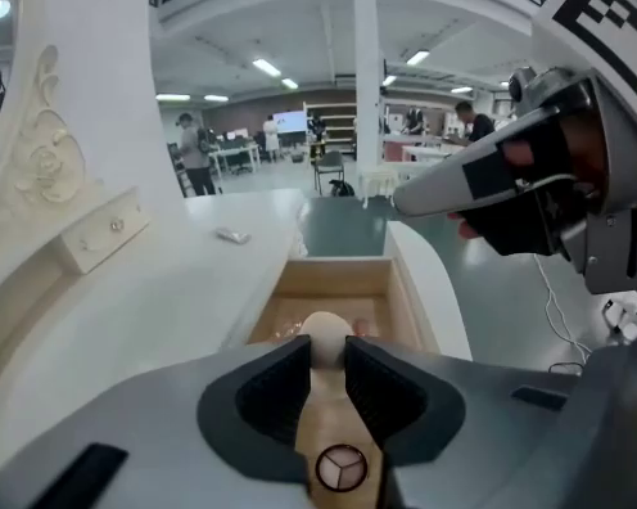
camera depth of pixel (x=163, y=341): 0.126 meters.
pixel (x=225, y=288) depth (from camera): 0.174 meters.
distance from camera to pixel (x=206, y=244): 0.241 meters.
